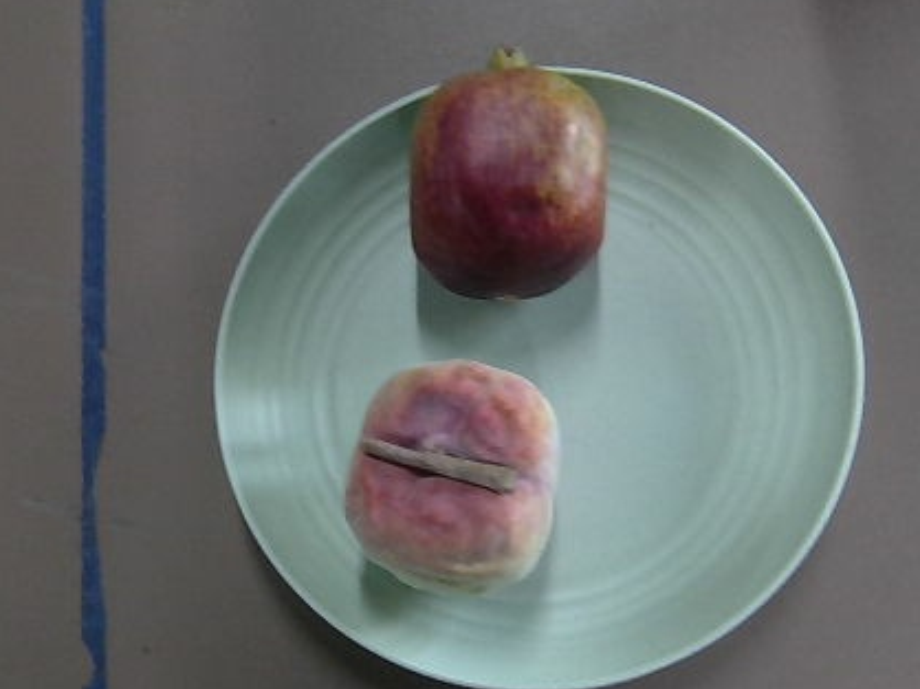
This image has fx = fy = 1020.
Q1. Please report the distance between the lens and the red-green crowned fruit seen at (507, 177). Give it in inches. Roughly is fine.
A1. 13

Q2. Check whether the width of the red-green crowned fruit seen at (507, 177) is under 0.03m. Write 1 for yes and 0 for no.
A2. 0

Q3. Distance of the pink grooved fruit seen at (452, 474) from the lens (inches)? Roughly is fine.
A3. 12

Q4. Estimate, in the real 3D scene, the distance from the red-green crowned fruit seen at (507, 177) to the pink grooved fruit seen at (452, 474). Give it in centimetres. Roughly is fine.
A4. 10

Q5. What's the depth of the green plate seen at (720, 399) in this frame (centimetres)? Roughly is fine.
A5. 37

